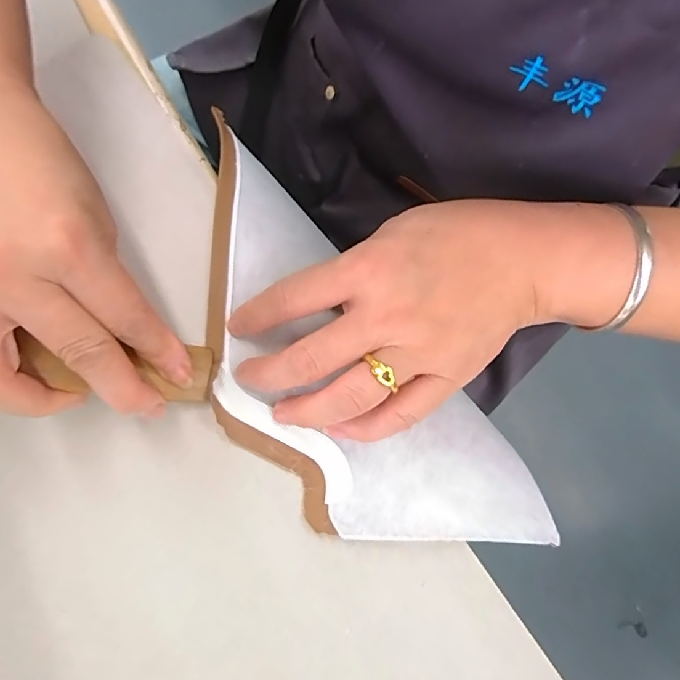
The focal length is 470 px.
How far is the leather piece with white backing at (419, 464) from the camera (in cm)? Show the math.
Endpoints: (220, 155), (559, 543)
Physical span ≈ 27.3 cm
Apparent span = √((559 − 220)² + (543 − 155)²) = 515 px
Depth = focal length × physical span / apparent span = 470 × 27.3 / 515 = 24.9 cm
